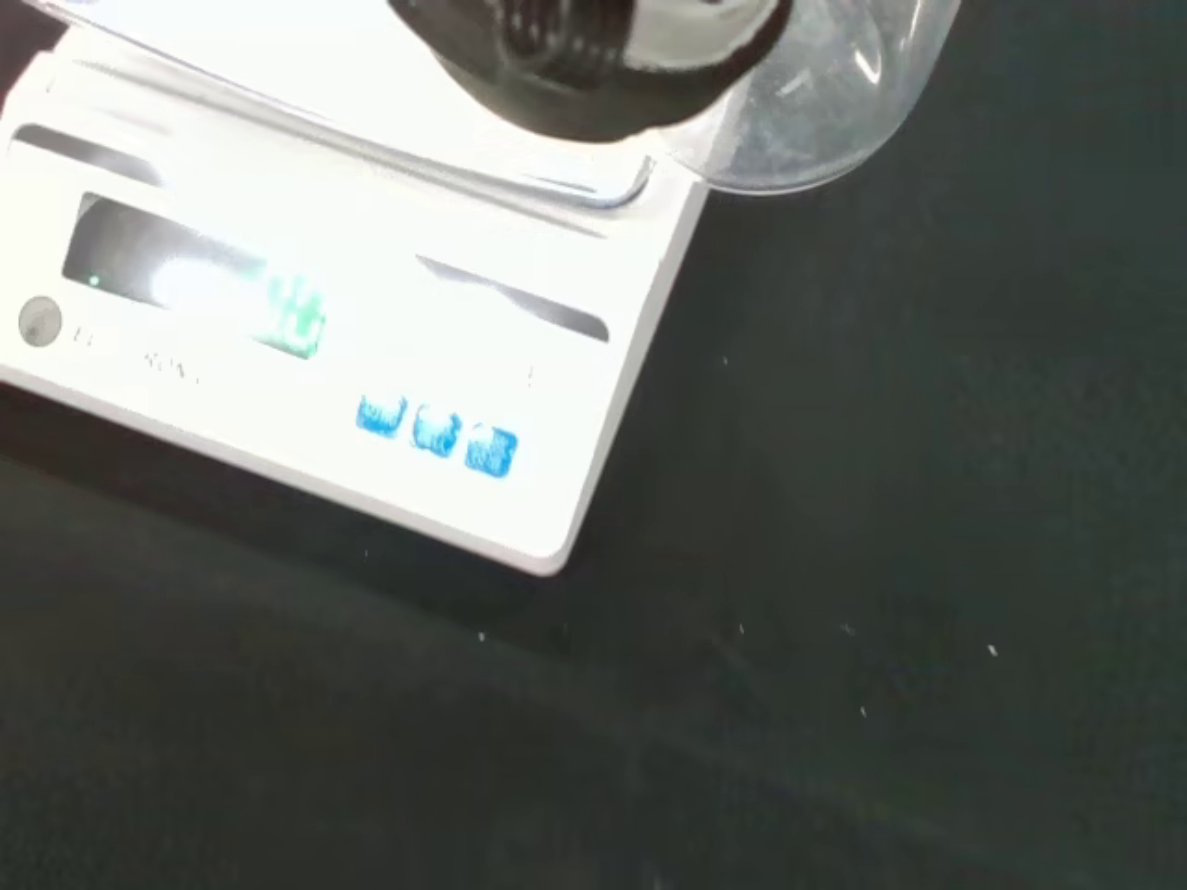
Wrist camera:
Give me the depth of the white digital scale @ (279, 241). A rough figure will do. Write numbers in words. Three hundred fifteen millimetres.
